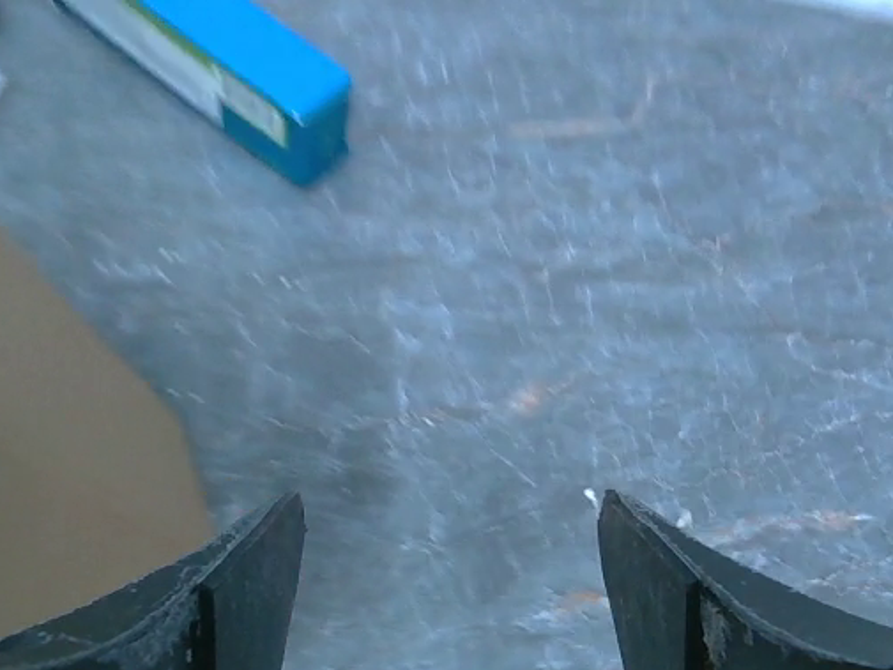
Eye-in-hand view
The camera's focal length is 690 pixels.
<question>how much distance between gripper fingers and the blue carton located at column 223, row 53</question>
<answer>0.287 m</answer>
